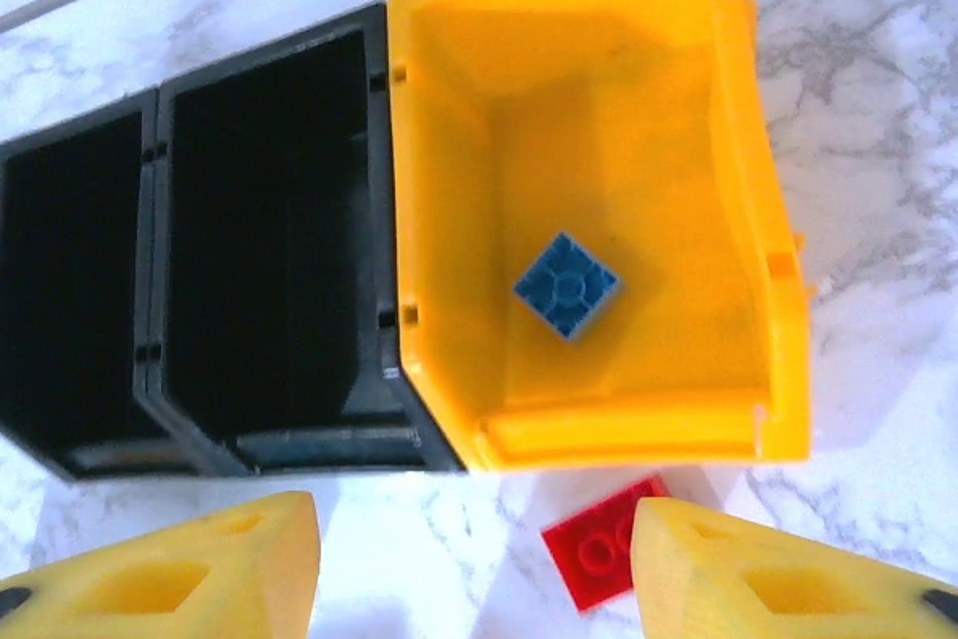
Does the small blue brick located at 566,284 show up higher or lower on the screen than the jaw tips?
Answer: Higher
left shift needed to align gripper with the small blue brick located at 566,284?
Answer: No
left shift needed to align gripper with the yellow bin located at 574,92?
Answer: No
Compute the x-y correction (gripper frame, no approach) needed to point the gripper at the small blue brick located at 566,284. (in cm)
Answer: right: 3.5, then down: 3.5
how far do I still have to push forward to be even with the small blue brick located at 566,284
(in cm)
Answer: 16.1
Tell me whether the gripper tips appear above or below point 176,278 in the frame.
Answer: Below
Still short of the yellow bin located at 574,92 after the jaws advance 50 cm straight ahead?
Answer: No
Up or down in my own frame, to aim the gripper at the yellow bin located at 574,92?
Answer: up
